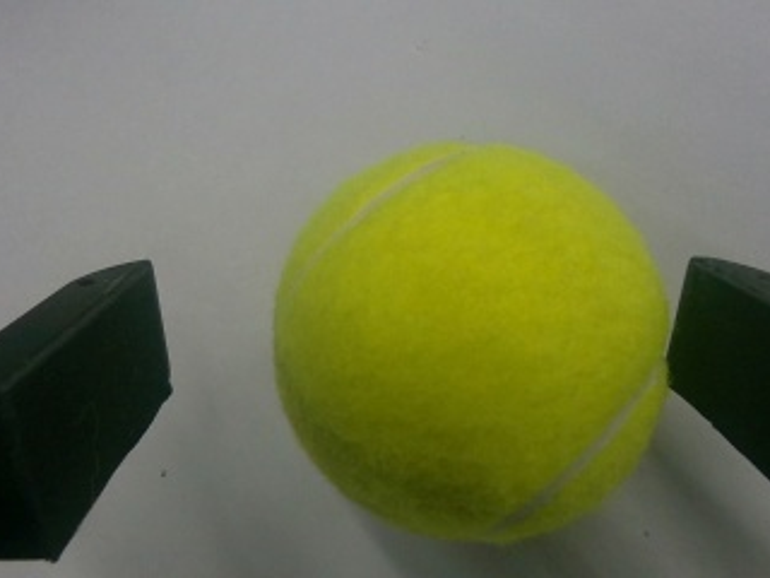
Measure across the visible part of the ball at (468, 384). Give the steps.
Actual size ≈ 5.6 cm
Edge pixels: (463, 537), (478, 144)
Size in pixels = √((478 − 463)² + (537 − 144)²) = 393 px
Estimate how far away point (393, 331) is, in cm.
6.5
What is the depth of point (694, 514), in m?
0.10
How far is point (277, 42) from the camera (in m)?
0.17
